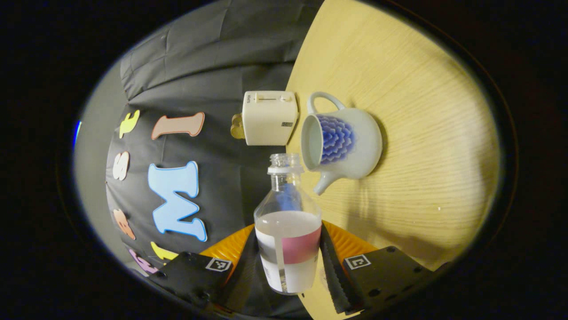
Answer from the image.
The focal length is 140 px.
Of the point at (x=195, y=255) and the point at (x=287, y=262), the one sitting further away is the point at (x=287, y=262).
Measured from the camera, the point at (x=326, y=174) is 4 inches away.
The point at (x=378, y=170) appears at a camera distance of 4 inches.
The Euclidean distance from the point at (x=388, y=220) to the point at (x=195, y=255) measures 6 inches.
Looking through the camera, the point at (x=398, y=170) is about 3 inches away.
